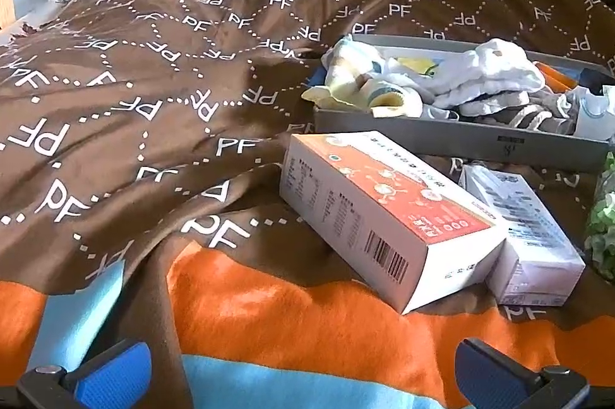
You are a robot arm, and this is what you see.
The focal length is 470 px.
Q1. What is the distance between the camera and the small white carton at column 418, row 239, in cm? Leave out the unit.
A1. 22.4

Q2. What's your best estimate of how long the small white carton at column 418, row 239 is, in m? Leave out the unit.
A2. 0.143

